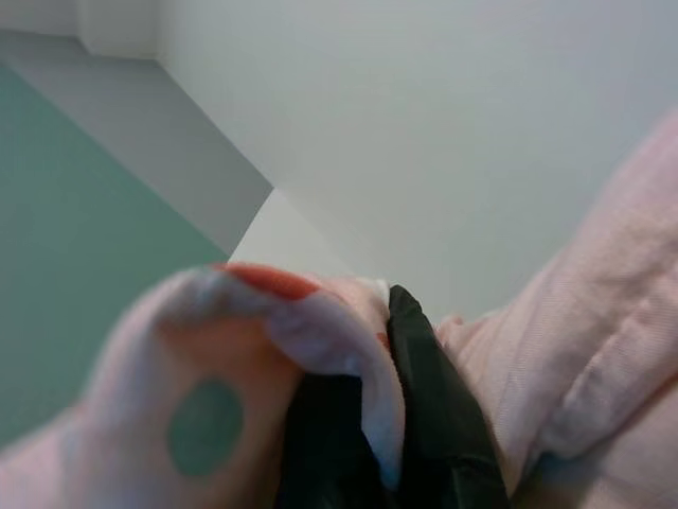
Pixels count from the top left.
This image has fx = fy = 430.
The point at column 411, row 319 — depth, in inches? Round it. Say it as you would aloud.
Three inches.
Report the point-to-point distance between the point at column 577, row 469 and the point at column 255, row 368. [inches] Round it. Say it as you would aloud.
Two inches.
How far apart are the point at column 611, row 413 and the point at column 271, row 428 in real space, point to point, in inches? Round it. Say it as you would aloud.
Two inches.
Distance from camera to the point at column 271, row 428: does it exceed 2 inches?
Yes.
Would the point at column 232, row 326 be more than 6 inches from the camera in this shot?
No.
